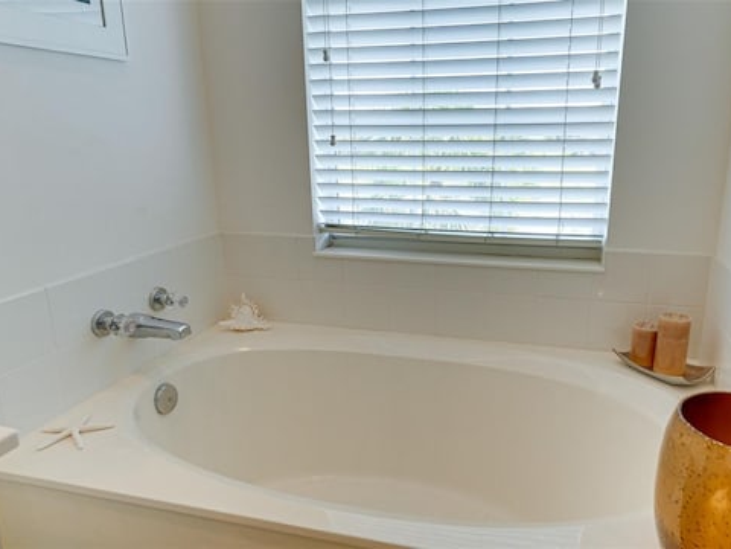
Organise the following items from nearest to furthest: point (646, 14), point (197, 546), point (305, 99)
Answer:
point (197, 546), point (646, 14), point (305, 99)

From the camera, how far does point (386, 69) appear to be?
174cm

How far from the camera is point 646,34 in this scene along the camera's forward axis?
1.44 meters

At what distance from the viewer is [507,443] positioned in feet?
5.55

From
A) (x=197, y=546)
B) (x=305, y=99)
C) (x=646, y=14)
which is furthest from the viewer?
(x=305, y=99)

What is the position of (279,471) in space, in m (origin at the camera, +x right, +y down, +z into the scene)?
(-0.28, 0.66, 1.89)

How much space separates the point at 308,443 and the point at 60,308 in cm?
87

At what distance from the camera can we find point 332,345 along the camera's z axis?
1.88 meters

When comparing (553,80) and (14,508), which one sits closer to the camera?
(14,508)

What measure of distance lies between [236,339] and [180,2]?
1.07 m

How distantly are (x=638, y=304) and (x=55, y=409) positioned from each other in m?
1.60

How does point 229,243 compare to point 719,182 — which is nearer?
point 719,182

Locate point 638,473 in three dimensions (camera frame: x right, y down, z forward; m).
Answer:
(0.68, 0.49, 1.34)

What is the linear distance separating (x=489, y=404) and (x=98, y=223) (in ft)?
4.00

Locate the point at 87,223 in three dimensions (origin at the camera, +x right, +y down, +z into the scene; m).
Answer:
(-0.70, -0.13, 1.48)

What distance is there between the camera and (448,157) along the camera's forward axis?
5.73 ft

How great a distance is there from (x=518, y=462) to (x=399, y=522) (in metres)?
0.78

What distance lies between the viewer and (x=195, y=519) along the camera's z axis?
43.1 inches

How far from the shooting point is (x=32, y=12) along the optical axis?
4.18 feet

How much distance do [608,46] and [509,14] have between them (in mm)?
292

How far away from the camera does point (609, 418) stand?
149cm

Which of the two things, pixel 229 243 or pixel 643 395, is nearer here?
pixel 643 395

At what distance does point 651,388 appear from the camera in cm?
147
